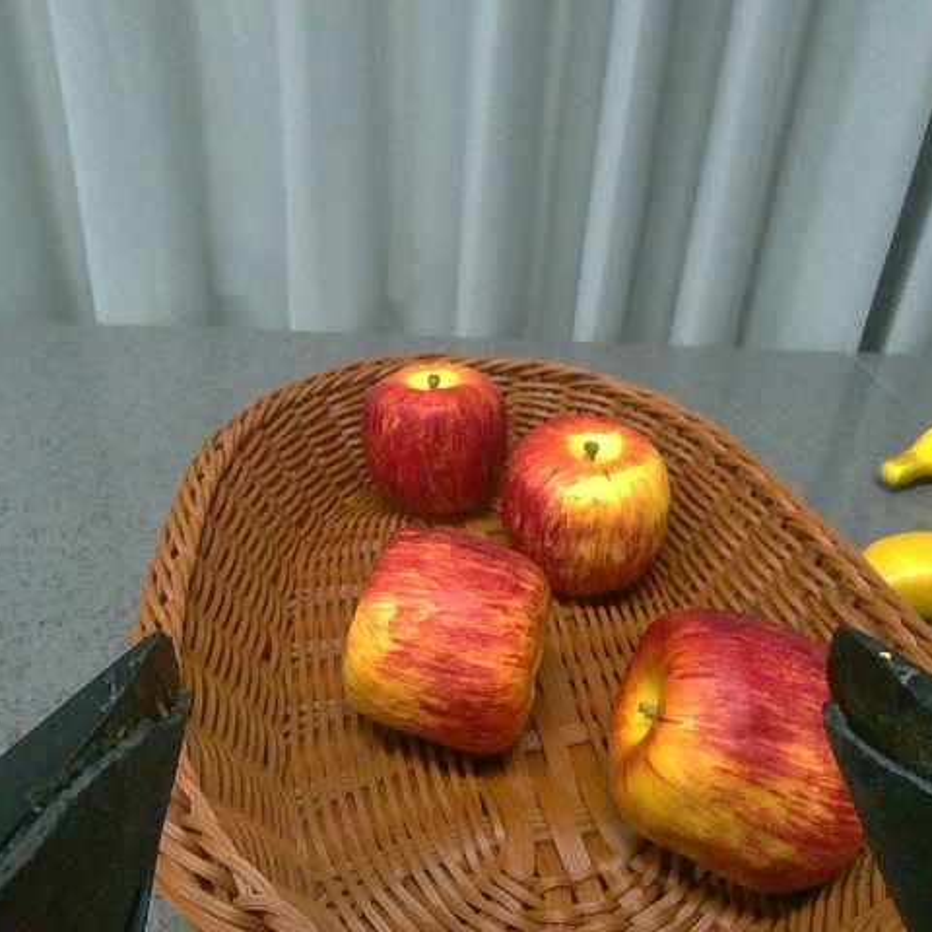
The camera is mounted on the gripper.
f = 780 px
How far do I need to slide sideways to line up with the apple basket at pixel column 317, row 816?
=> Left: 4.0 centimetres.
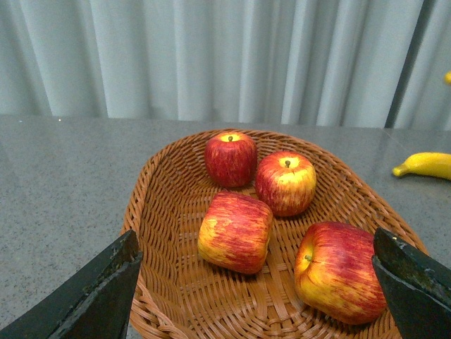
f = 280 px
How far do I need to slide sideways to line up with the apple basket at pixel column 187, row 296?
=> Left: 4.1 centimetres.
